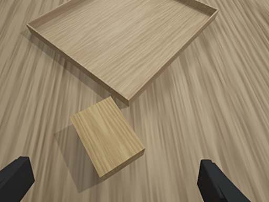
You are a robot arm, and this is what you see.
Operator: If I drew a straight line from the block located at x=107, y=138 to the spot at pixel x=101, y=199, how long would it be?
A: 8.3 cm
B: 5.2 cm
C: 3.3 cm
Robot: B
Operator: How far into the scene is the block located at x=107, y=138, counting from the camera?
A: 72.0 cm
B: 15.0 cm
C: 157.7 cm
D: 32.9 cm
Robot: B
Operator: how far away is the tray located at x=122, y=38 from the camera in this shot
A: 24.6 cm
B: 49.2 cm
Robot: A
